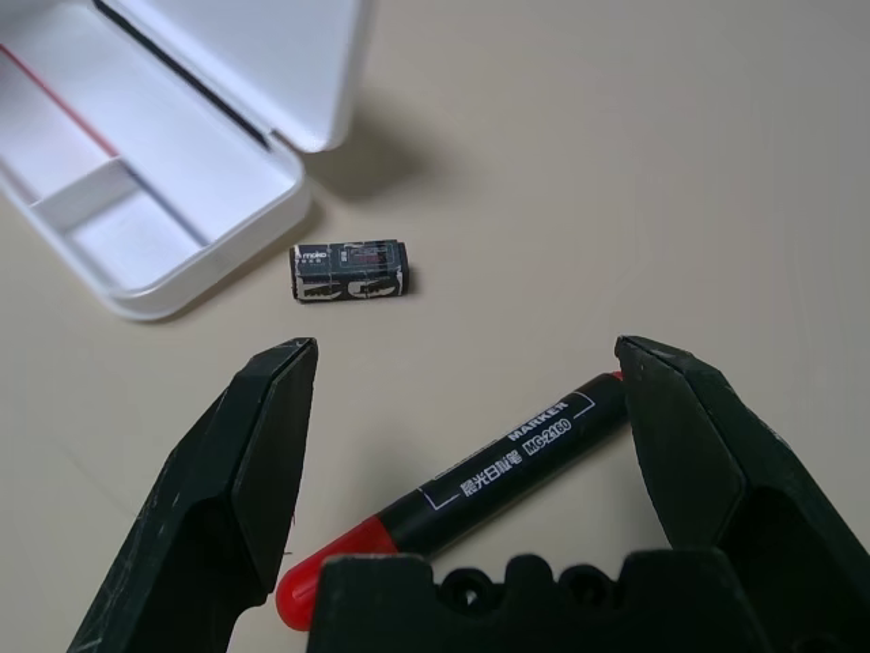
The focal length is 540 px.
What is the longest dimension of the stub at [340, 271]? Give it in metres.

0.041 metres.

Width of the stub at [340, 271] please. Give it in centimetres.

About 2.0 centimetres.

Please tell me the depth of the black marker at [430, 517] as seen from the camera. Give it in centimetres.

I'd estimate 14.9 centimetres.

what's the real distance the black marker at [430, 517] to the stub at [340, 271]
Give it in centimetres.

Around 9.0 centimetres, point to point.

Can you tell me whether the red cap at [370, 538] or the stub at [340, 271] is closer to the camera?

The red cap is nearer.

